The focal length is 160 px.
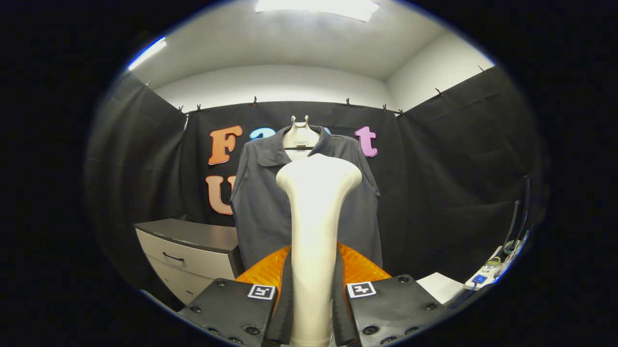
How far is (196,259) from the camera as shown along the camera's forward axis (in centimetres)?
35.5

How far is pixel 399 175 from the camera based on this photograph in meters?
1.107

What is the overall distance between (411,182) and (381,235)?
53.3 cm

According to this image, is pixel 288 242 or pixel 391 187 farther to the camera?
pixel 391 187

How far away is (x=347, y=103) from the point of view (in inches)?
48.65

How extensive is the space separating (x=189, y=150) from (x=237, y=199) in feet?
3.682

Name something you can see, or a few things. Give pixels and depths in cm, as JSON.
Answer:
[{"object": "white garment steamer", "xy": [316, 217], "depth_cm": 12.5}, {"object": "grey shirt", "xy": [261, 202], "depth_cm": 43.8}]

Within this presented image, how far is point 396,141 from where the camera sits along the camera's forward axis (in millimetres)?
1165

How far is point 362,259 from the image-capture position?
103 mm

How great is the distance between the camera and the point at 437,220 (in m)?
0.840

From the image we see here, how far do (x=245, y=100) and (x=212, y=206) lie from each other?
3.938ft

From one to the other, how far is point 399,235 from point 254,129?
4.900 feet

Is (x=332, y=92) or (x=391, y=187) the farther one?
(x=332, y=92)

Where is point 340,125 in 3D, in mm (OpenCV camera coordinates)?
(217, -497, 1182)

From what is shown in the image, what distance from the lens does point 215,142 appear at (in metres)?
1.092

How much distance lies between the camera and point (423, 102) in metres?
0.988

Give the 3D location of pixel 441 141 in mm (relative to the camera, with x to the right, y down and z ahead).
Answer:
(970, -334, 871)

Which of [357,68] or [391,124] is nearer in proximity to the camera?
[391,124]
